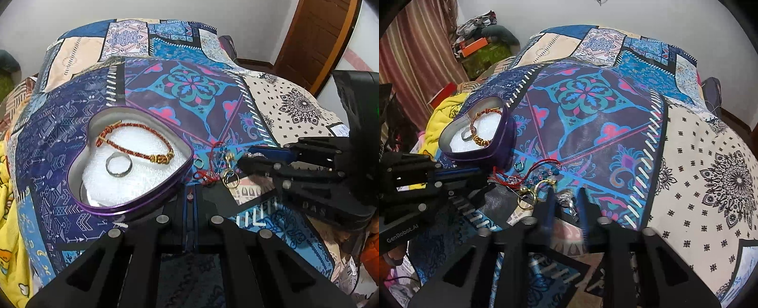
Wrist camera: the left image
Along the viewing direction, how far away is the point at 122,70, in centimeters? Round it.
~20 centimeters.
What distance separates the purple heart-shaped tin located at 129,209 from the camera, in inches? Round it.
~4 inches.
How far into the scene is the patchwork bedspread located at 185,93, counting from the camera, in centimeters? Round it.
~20 centimeters.
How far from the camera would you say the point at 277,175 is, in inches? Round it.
~5 inches.
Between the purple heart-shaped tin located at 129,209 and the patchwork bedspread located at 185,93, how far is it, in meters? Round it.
~0.16 meters.
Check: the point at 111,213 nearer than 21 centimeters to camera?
Yes.
